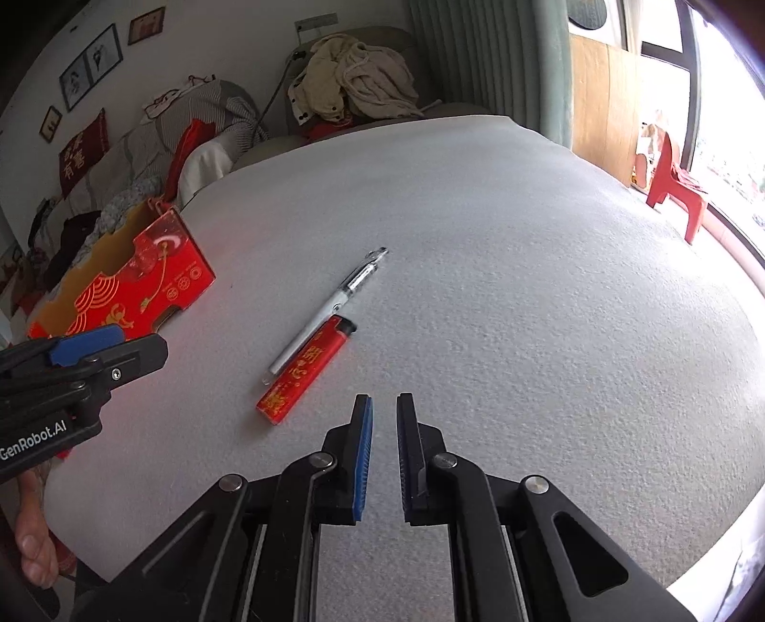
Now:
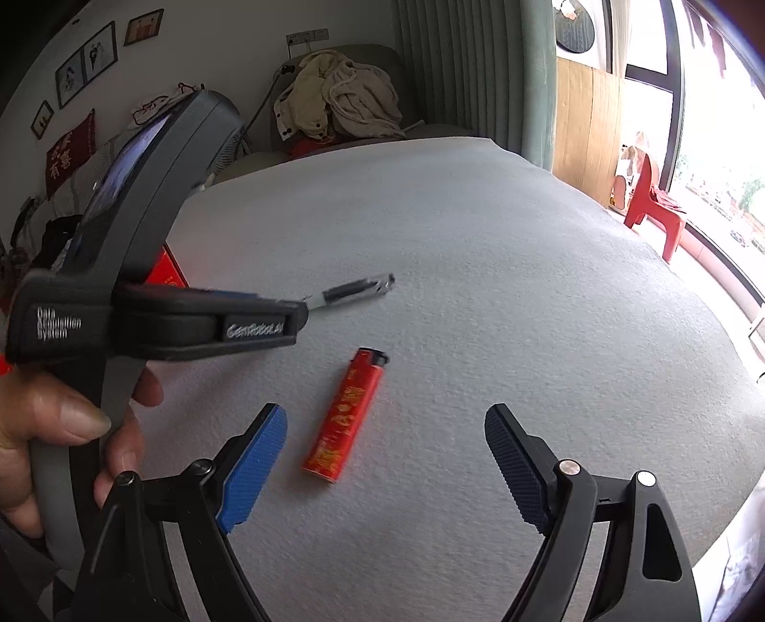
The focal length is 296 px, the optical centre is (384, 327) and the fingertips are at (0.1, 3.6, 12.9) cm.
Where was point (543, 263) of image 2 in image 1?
[563, 239]
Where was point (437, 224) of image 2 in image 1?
[455, 202]
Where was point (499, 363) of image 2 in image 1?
[518, 337]
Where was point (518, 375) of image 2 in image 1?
[537, 349]
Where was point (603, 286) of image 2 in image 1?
[622, 263]
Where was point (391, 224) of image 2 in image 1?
[406, 203]
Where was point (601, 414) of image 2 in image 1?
[619, 390]
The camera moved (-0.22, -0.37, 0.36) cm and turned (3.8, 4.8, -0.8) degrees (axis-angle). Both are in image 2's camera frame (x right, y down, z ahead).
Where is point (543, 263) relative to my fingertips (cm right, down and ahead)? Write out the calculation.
In image 1: (563, 239)
Lens distortion: too large to triangulate
Depth ≈ 22.8 cm
Right of the camera ≈ 13.9 cm
Down from the camera ≈ -5.6 cm
Offset = (right, down, depth) - fingertips = (13.9, -5.6, 22.8) - (0.1, 3.6, 12.9) = (13.8, -9.2, 9.9) cm
Between the fingers? no
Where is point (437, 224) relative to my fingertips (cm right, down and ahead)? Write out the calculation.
In image 1: (455, 202)
Lens distortion: small
With the camera's turn undone = (455, 202) rotated by (-3.8, -4.8, 0.8) degrees = (429, 227)
Parallax in x = 429 - 437 = -8 px, too small to triangulate
Depth ≈ 28.6 cm
Right of the camera ≈ 5.4 cm
Down from the camera ≈ -10.6 cm
Offset = (right, down, depth) - fingertips = (5.4, -10.6, 28.6) - (0.1, 3.6, 12.9) = (5.3, -14.2, 15.7) cm
Between the fingers? no
